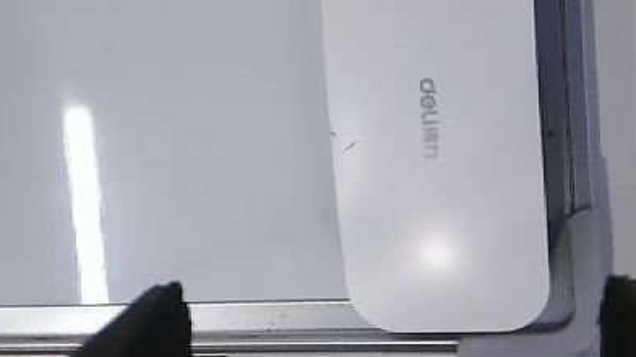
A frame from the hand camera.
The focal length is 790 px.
[request] Q: how far are the fingertips from the eraser at 434,99 in centimeters?
[reply] About 11.0cm from the eraser at 434,99.
